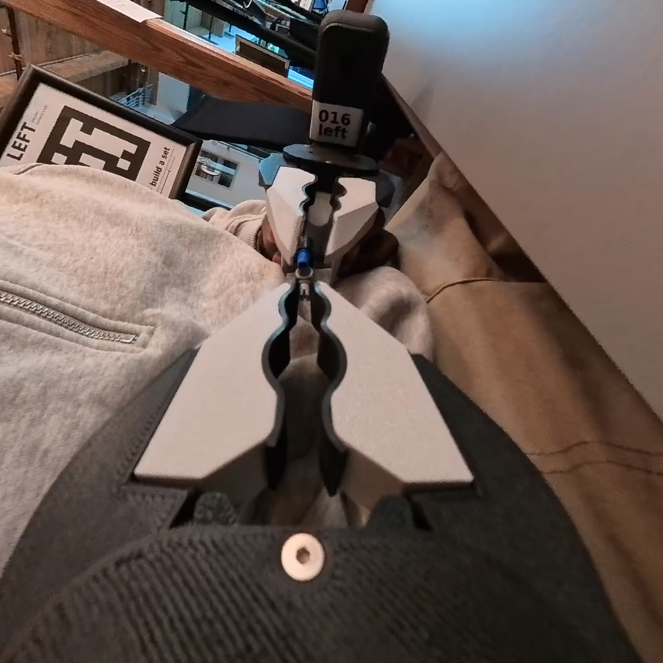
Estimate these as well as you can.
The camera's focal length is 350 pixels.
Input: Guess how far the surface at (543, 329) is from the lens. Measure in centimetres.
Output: About 14.8 centimetres.
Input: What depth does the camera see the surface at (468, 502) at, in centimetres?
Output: About 6.4 centimetres.
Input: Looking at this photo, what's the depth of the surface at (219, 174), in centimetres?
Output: About 447.1 centimetres.
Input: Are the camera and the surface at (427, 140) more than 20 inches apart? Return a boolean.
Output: False
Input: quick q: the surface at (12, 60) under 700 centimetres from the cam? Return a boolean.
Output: True
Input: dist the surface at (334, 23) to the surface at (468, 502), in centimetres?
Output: About 26.2 centimetres.
